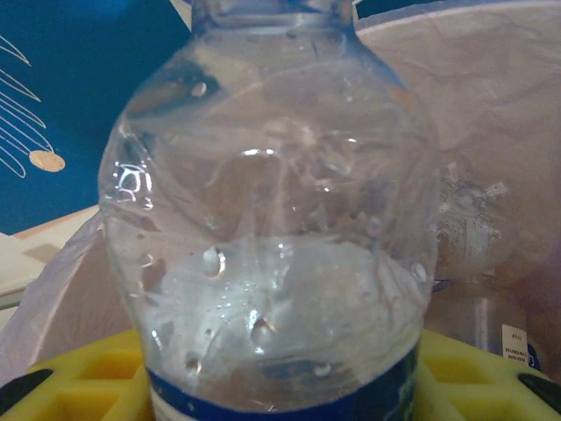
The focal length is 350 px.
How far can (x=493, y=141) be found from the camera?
0.17 metres

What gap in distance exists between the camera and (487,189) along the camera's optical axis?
192 millimetres

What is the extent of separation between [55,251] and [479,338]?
0.59 m

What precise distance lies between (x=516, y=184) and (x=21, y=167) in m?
0.46

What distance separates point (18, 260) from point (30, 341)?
0.55 meters

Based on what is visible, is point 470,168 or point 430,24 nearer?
point 430,24

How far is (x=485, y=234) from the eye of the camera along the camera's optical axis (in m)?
0.22

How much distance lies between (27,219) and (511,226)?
553mm

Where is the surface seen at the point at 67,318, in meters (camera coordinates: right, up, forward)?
(-0.085, -0.044, 0.137)

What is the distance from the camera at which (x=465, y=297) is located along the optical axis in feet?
0.79

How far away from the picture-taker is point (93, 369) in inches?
2.67

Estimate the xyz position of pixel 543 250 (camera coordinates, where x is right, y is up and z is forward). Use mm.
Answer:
(157, -24, 202)

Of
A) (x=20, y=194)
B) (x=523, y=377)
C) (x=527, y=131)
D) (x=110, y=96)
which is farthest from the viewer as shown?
(x=20, y=194)

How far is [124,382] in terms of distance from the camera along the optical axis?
0.06 m

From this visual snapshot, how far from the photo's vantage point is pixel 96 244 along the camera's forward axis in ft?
0.48

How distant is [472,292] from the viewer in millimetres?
244

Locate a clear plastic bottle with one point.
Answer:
(272, 219)

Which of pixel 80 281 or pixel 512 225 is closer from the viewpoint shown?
pixel 80 281
